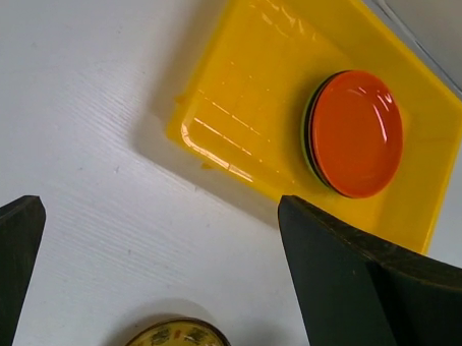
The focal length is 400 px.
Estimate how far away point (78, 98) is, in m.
0.360
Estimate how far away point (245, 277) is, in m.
0.441
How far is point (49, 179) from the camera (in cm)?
34.9
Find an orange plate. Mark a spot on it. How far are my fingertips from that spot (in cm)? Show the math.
Where the fingertips would meet: pixel (159, 203), depth ≈ 14.9 cm
Orange plate: pixel (356, 119), depth ≈ 48.4 cm
Forward = object depth − fingertip depth = 48.4 − 14.9 = 33.5 cm
Right of the fingertips ≈ 22.8 cm
Down from the fingertips ≈ -6.6 cm
Distance = √(forward² + right² + down²) = √(33.5² + 22.8² + (-6.6)²) = 41.1 cm
